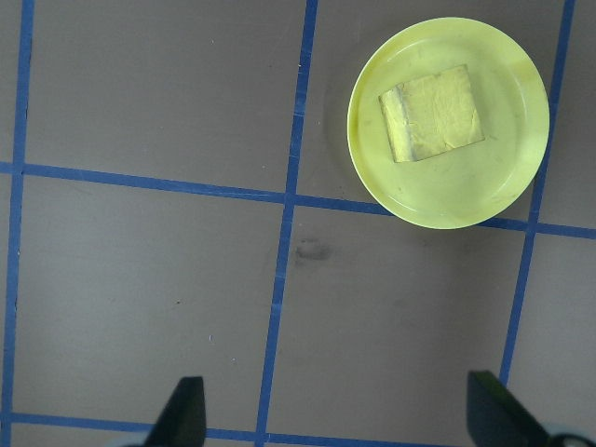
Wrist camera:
**Question:** What distance separates the spot at [261, 110] from the yellow plate located at [507, 176]? [cm]
**Answer:** around 23.8 centimetres

**Question:** Is the yellow cube located at [431, 113] further away from the camera than the yellow plate located at [507, 176]?
**Answer:** no

**Question:** How far from the camera would you say the spot at [576, 25] is? [cm]
**Answer:** around 39.5 centimetres

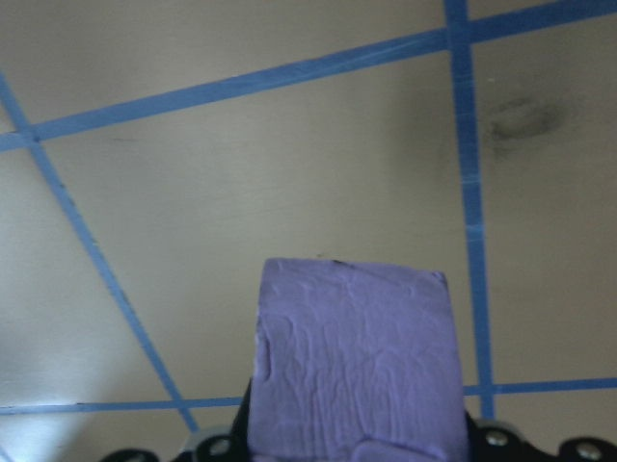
**Question:** What distance separates the pale purple block located at [352, 366] from the spot at [36, 43]? [cm]
**Answer:** around 23.8 centimetres

**Question:** Is the spot at [129, 368] further away from the camera than the pale purple block located at [352, 366]?
**Answer:** yes

**Question:** How far from the camera would you say the spot at [439, 65] is? [cm]
**Answer:** around 21.4 centimetres

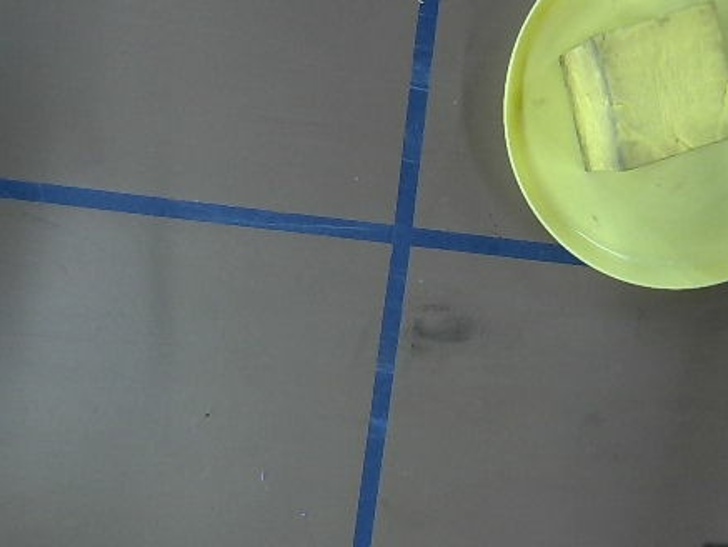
**Question:** What distance separates the spot at [478, 272] from the spot at [159, 92]? [cm]
**Answer:** around 18.9 centimetres

**Question:** How far from the camera would you say the spot at [4, 99] is? [cm]
**Answer:** around 39.9 centimetres

